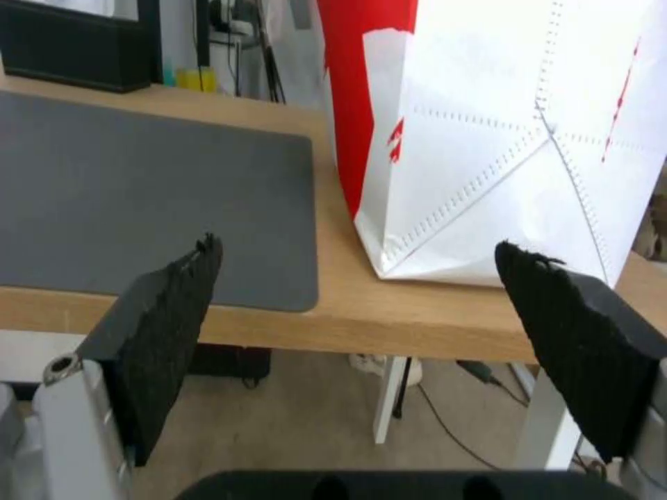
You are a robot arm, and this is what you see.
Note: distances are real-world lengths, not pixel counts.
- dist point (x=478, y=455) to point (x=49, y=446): 139.3 centimetres
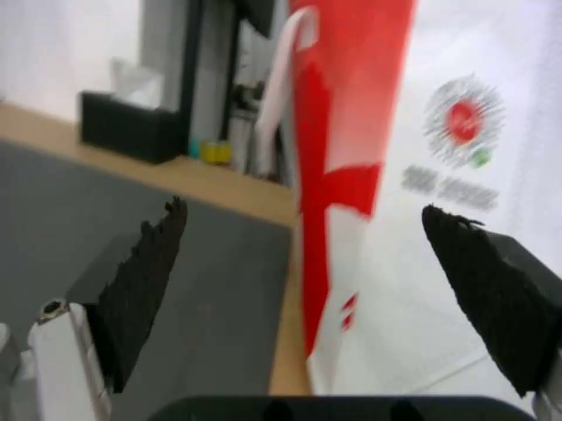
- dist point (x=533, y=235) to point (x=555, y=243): 1.2 centimetres
